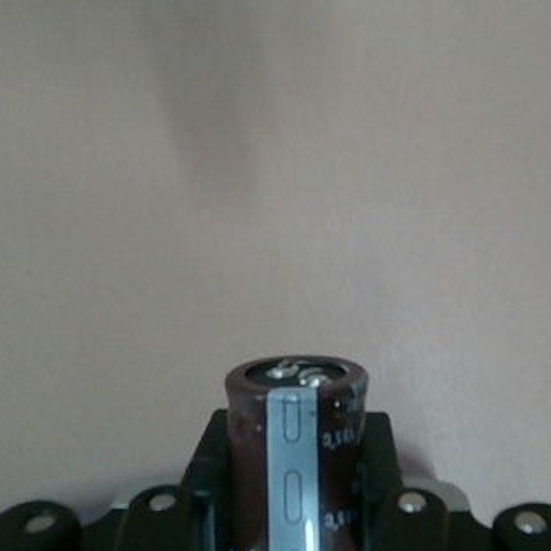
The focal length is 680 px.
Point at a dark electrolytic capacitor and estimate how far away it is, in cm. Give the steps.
Location: (296, 410)
Endpoints: (233, 493), (359, 493)
Span in the image = 359 - 233 = 126 px
Actual span ~ 2.5 cm
Distance from the camera = focal length * actual span / span in the image = 680 * 2.5 / 126 = 13.5 cm
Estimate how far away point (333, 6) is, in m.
0.287
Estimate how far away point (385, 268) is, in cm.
31.5
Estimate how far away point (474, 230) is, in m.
0.314
